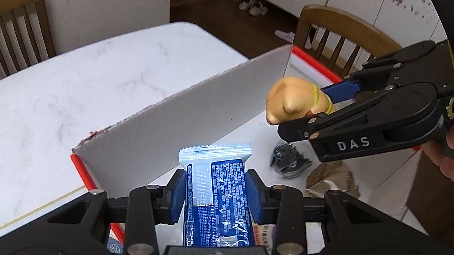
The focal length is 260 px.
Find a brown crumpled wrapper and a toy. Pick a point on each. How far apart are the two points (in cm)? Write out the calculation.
Brown crumpled wrapper: at (334, 182), depth ≈ 24.1 cm
Toy: at (296, 100), depth ≈ 19.6 cm
Difference in the image plane ≈ 10.2 cm
Depth difference = 24.1 − 19.6 = 4.5 cm
Straight-line distance = √(difference in the image plane² + depth difference²) = √(10.2² + 4.5²) = 11.1 cm
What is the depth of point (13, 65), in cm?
80.0
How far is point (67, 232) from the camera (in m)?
0.06
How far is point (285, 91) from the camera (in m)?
0.20
